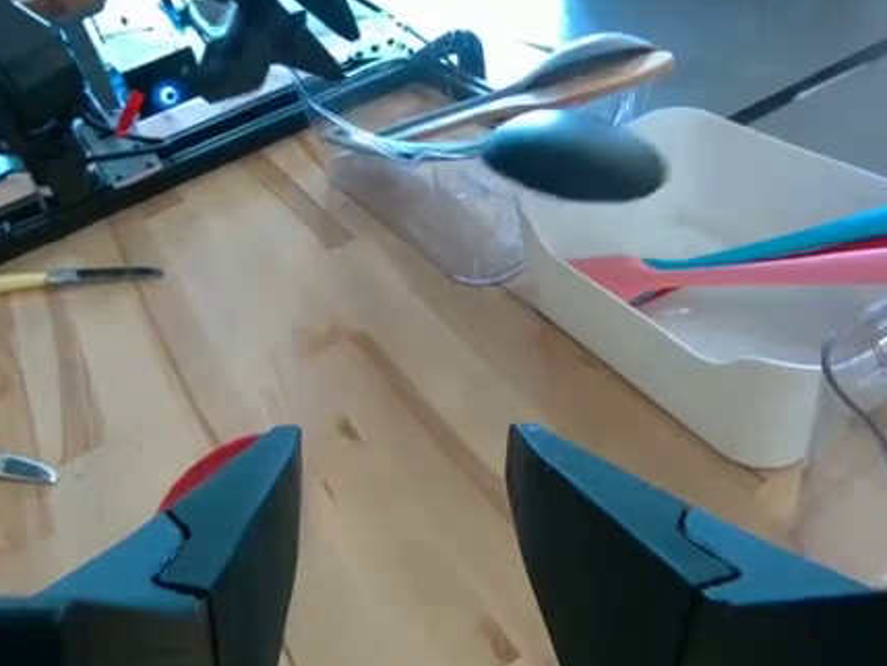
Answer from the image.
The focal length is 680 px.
The white tray at (770,259) is on the left or the right of the end effector? Return JSON.
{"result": "right"}

Measure the sideways offset of the wooden spoon at (619,77) from the jaws. Report lengths in m. Return JSON. Count right as positive.
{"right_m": 0.139}

How far does the hand have to reach forward to get level with the white tray at (770,259) (m)? Return JSON.
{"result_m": 0.239}

Determine if the end effector, advanced 0.2 m along its pointing direction, would still be short of the wooden spoon at (619,77). Return JSON.
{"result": true}

